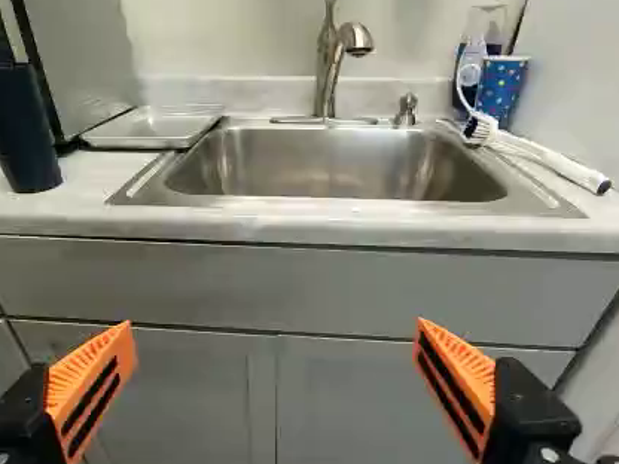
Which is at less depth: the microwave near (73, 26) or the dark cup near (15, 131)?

The dark cup

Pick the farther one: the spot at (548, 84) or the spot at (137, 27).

The spot at (137, 27)

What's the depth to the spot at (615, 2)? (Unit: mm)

542 millimeters

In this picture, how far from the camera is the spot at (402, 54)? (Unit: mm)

865 millimeters

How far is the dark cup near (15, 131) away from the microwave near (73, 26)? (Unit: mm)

276 millimeters

